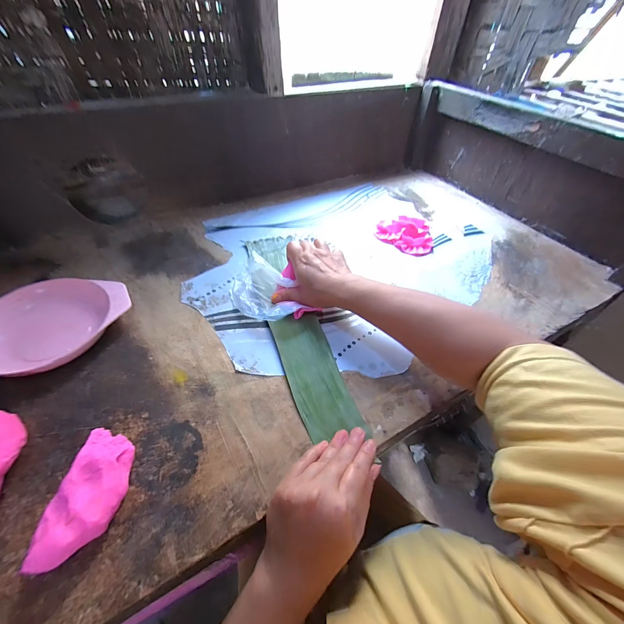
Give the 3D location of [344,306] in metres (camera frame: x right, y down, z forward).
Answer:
(0.041, -0.007, 0.369)

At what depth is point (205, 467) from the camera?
284mm

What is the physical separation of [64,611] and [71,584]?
1.5 cm

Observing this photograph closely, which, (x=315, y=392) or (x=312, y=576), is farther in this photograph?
(x=315, y=392)

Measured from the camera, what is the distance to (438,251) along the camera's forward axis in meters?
0.541

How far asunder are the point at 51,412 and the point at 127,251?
0.275 m

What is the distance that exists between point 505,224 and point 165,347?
0.669 meters

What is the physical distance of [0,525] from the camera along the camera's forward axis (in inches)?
9.73

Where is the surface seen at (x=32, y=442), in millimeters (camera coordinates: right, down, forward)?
(-277, 129, 292)

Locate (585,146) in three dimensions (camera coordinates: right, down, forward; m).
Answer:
(0.444, -0.268, 0.476)

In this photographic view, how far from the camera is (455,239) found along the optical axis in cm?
56.9

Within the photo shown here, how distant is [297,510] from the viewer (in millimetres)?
230

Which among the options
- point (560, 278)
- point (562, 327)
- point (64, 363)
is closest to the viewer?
point (64, 363)

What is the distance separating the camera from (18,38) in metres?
0.474

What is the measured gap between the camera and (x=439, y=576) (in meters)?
0.209

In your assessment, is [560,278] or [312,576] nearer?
[312,576]

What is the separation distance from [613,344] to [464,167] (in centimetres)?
47.9

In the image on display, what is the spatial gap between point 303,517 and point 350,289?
0.236 meters

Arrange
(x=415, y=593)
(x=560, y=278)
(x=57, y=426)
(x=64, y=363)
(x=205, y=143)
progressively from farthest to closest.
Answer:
(x=205, y=143), (x=560, y=278), (x=64, y=363), (x=57, y=426), (x=415, y=593)

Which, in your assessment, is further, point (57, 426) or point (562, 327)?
point (562, 327)

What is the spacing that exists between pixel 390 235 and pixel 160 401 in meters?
0.456

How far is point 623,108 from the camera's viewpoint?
0.772 m

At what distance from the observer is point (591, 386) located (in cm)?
20.1
